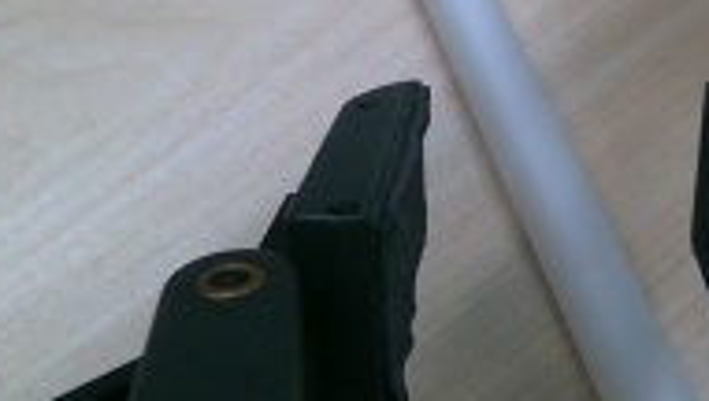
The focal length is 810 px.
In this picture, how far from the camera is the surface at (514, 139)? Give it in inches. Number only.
4.9
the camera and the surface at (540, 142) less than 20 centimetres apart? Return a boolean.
True
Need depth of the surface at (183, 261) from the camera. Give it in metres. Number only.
0.131
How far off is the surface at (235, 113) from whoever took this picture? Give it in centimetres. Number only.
13.9
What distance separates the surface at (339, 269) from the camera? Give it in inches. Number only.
3.1
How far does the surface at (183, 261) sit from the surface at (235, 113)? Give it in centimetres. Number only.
2.6
